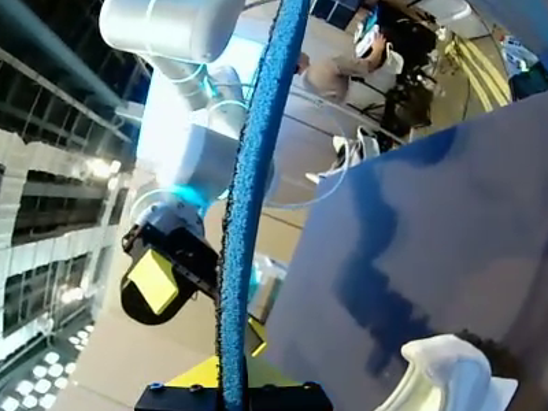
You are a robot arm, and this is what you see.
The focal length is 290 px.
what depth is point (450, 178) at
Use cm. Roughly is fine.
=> Approximately 38 cm.
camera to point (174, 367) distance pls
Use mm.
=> Somewhere near 2241 mm.
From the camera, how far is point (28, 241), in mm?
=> That's 4562 mm.
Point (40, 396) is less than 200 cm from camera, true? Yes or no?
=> No.
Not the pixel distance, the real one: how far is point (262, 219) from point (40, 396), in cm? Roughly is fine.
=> 594 cm
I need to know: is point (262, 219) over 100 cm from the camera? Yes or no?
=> Yes.
